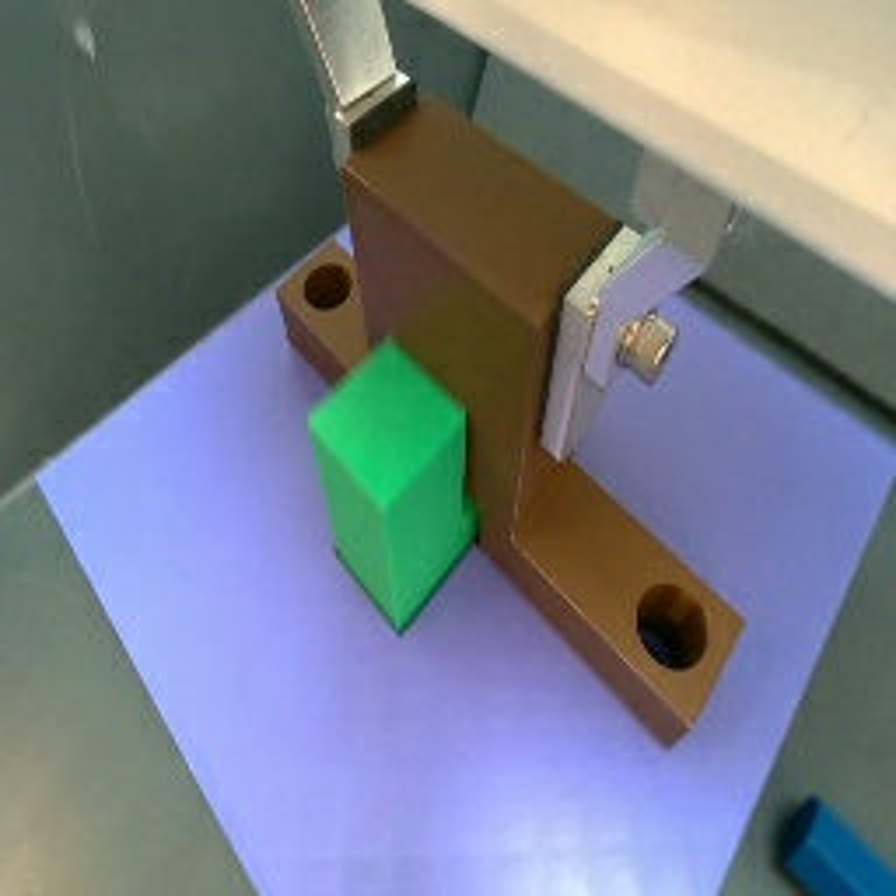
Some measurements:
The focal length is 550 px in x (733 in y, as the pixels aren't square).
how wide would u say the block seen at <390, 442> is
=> The width across the block seen at <390, 442> works out to 38 millimeters.
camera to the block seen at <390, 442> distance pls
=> The block seen at <390, 442> sits 141 millimeters from the camera.
